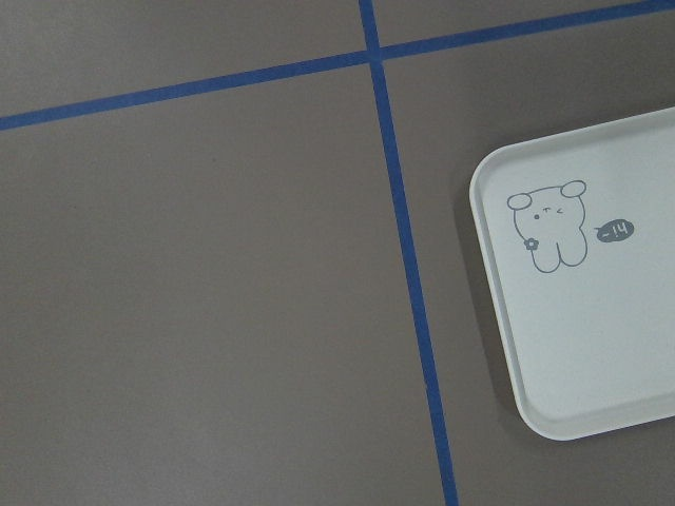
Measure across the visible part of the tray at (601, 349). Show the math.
Real size ≈ 22.3 cm
Edge pixels: (567, 132), (634, 425)
Apparent size = √((634 − 567)² + (425 − 132)²) = 301 px
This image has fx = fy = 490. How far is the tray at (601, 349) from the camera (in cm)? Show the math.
Distance from the camera = focal length × real size ÷ apparent size = 490 × 22.3 ÷ 301 = 36.3 cm
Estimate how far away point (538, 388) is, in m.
0.367
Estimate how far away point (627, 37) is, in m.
0.362
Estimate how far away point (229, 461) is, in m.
0.373
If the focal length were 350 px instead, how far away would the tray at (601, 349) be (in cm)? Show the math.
Distance from the camera = focal length × real size ÷ apparent size = 350 × 22.3 ÷ 301 = 25.9 cm
